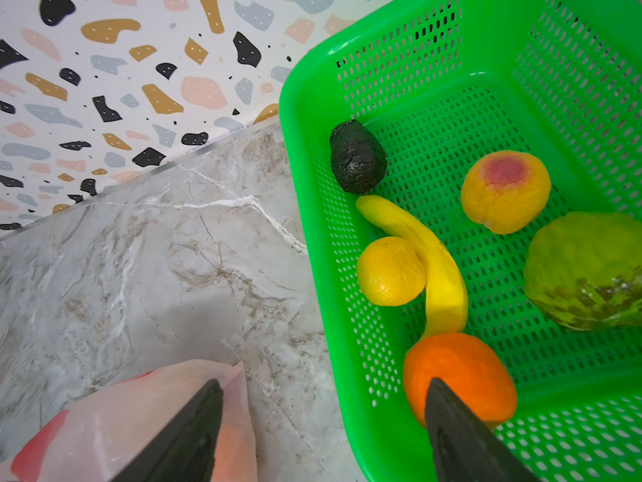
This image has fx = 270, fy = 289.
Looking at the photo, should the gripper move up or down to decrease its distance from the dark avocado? Up.
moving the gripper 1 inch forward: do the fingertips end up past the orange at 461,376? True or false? False.
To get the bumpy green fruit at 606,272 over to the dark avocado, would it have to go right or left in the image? Left.
